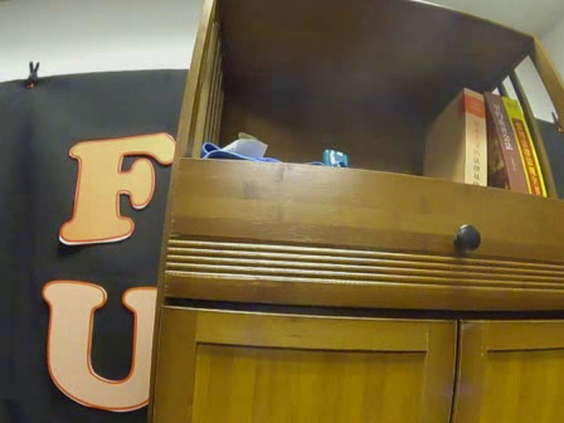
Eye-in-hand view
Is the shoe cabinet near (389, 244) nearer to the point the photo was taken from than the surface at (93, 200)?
yes
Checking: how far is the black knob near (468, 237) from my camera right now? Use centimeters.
36.5
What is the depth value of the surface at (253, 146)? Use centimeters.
52.4
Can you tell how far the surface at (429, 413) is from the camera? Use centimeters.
32.4
